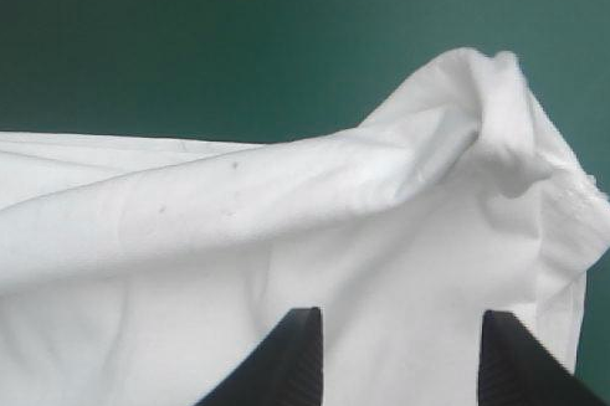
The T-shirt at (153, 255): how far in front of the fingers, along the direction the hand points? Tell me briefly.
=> 10.6 cm from the fingertips.
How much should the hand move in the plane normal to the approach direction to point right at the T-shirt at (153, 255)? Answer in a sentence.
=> Shift 9.3 cm left and 3.1 cm down.
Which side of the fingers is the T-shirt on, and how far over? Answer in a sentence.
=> I'd say 9.3 cm left.
